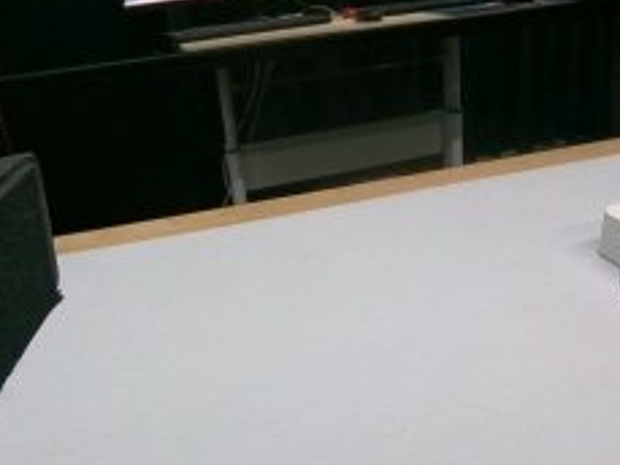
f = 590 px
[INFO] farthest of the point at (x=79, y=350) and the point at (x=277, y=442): point at (x=79, y=350)
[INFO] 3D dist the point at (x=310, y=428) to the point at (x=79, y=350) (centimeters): 16.2
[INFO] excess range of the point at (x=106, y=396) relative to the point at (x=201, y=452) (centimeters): 4.4
